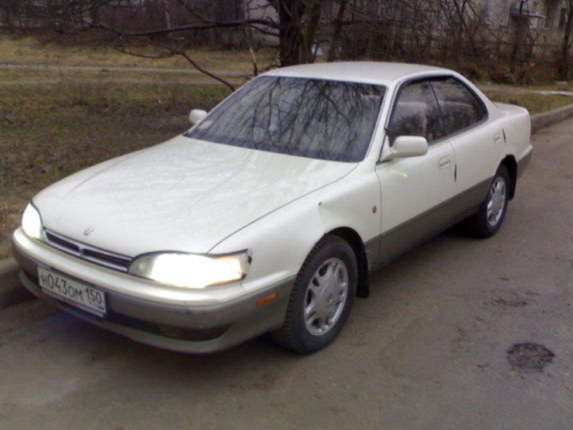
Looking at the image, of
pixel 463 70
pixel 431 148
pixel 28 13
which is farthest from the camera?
pixel 463 70

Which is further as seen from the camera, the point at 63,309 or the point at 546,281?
the point at 546,281

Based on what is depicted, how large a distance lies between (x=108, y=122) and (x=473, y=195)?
587 centimetres

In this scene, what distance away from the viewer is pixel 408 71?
4826mm

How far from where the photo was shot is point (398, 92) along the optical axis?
177 inches

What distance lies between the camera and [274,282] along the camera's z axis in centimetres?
326

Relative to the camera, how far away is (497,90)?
16.5 metres

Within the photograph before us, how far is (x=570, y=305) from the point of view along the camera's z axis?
4.43 metres

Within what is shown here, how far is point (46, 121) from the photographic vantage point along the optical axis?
30.0ft

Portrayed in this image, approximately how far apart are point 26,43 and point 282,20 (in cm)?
692

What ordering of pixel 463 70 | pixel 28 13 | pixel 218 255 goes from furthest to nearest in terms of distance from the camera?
pixel 463 70
pixel 28 13
pixel 218 255

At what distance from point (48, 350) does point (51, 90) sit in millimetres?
9838

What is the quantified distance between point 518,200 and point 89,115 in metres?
6.22

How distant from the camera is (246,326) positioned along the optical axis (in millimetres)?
3187

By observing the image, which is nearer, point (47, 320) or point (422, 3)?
point (47, 320)

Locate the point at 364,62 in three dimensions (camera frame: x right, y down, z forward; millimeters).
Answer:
(613, -1198, 5239)

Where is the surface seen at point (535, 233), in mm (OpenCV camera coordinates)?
(2210, 166, 5885)

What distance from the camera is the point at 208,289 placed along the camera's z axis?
3048 mm

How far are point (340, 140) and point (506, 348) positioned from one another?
5.22 ft

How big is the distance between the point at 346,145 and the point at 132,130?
5360mm

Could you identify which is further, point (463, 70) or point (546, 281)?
point (463, 70)

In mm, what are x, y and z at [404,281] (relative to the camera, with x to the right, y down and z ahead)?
(854, 477, 4798)

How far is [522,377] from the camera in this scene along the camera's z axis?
139 inches
